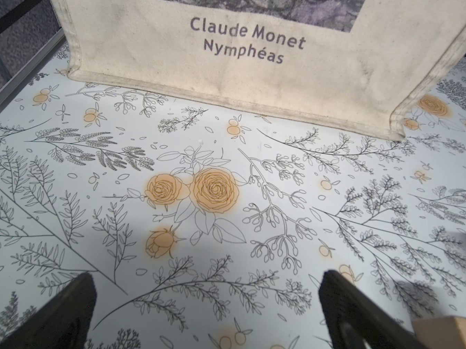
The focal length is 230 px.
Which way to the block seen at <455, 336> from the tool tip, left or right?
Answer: From what I can see, right.
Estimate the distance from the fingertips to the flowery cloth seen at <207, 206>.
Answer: roughly 8.7 cm
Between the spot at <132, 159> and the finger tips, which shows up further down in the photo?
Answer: The finger tips are further down in the photo.
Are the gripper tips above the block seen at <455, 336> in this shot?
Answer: Yes.
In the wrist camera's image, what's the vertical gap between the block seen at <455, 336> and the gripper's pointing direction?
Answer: Offset is 5.1 cm down.
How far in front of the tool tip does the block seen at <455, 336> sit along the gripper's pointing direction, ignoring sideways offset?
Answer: Approximately 0.5 cm.
